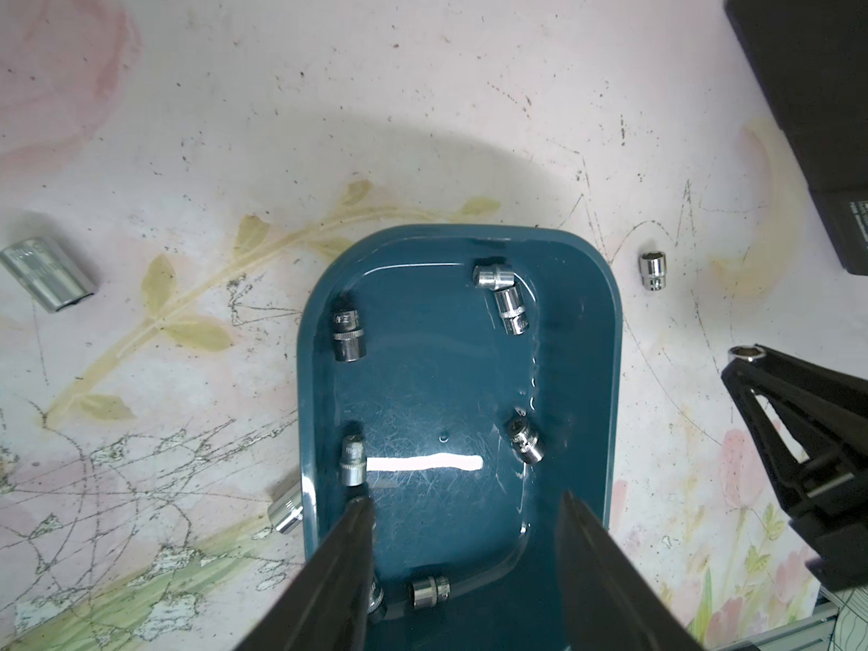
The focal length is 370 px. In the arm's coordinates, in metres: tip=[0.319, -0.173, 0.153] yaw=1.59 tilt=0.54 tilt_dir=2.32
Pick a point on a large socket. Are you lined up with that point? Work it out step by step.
Large socket: pixel (46, 274)
Spot straight below the gripper: (374, 382)
Offset right in the image ≈ -0.131 m
Offset up in the image ≈ 0.061 m
Image right, in the arm's axes = (cos(yaw), sin(yaw)) = (cos(1.59), sin(1.59)) = (-0.019, 1.000)
Image up, in the arm's axes = (-sin(yaw), cos(yaw)) = (-1.000, -0.019)
Move = offset right × image right + offset up × image up = -0.131 × (-0.019, 1.000) + 0.061 × (-1.000, -0.019) = (-0.059, -0.132) m
Target = tip + move = (0.319, -0.173) + (-0.059, -0.132) = (0.260, -0.305) m
Distance to move = √((-0.059)² + (-0.132)²) = 0.145 m
Lined up (within 0.02 m)? 0.145 ≥ 0.02, so no
